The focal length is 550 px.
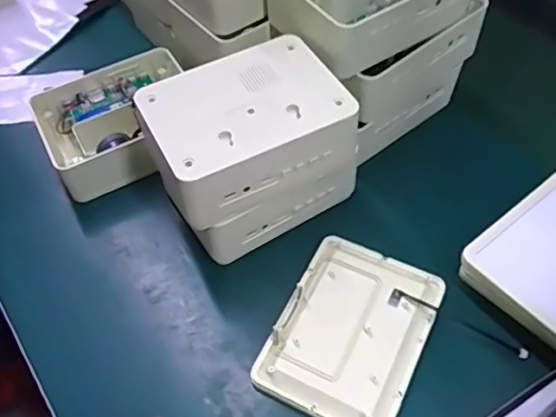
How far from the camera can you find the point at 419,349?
38.9cm

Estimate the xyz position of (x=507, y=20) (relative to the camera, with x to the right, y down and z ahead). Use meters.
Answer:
(0.334, -0.274, 0.837)

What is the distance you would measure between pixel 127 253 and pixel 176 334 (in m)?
0.09

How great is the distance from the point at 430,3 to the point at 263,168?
0.610 ft

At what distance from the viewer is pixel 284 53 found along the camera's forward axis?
427 millimetres

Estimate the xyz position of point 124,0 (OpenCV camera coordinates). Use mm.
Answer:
(-177, -239, 632)

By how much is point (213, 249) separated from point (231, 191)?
0.07 meters

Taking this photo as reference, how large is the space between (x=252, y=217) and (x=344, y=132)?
9.2 cm

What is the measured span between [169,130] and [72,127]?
15.6cm

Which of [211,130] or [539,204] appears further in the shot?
[539,204]

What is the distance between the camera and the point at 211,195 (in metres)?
0.37

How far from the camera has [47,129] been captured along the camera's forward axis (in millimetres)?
495

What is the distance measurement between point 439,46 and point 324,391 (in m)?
0.29

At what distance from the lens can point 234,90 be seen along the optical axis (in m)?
0.40

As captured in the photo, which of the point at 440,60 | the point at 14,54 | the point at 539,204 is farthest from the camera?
the point at 14,54

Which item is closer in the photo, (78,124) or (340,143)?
(340,143)

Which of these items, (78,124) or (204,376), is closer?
(204,376)

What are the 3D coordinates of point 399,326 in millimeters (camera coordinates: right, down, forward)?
(86, 84, 394)

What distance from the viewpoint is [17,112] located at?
1.780 ft

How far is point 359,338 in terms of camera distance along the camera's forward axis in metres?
0.39

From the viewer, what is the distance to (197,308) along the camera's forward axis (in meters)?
0.42

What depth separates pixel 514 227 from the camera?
16.18 inches

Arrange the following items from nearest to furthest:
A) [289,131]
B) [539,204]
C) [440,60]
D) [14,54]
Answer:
1. [289,131]
2. [539,204]
3. [440,60]
4. [14,54]
